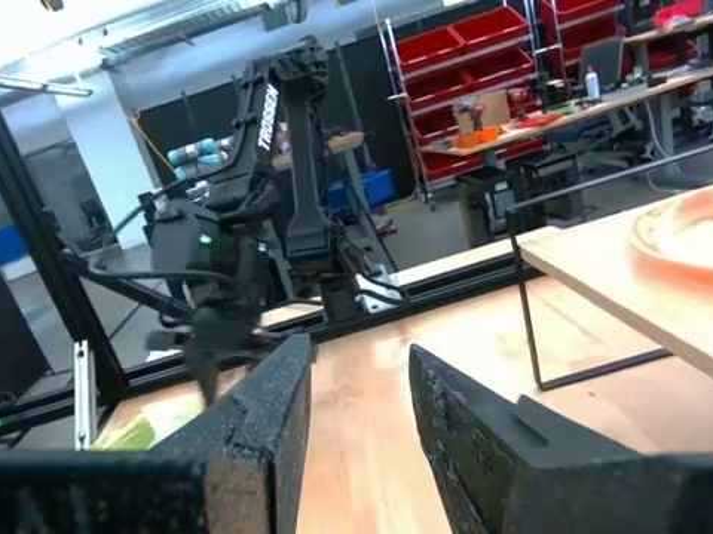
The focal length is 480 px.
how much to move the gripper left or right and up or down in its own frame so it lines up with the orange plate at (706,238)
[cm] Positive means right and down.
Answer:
(+24.5, +3.3)
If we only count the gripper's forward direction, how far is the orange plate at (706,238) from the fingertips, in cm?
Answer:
19.8
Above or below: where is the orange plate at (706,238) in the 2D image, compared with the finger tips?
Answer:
above
